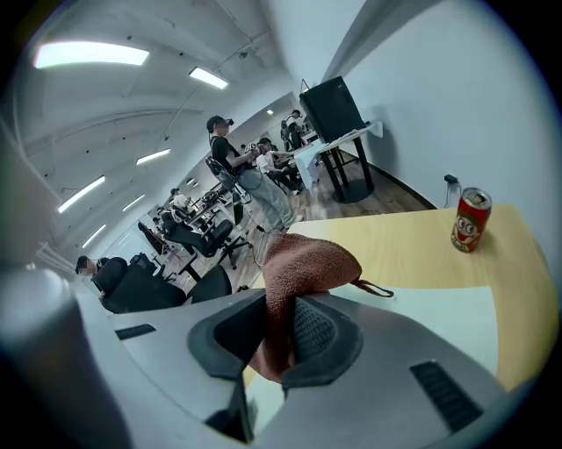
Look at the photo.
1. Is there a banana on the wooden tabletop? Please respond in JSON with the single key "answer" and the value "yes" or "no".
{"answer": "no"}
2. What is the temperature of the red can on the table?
The temperature of the red can cannot be determined from the photo.
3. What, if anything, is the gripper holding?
The gripper is holding a reddish-brown cloth with a small loop.
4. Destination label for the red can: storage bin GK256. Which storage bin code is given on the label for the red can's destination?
The storage bin code given for the red can is GK256.
5. What's the camera's distance to the surface at x=214, y=203?
2.39 meters.
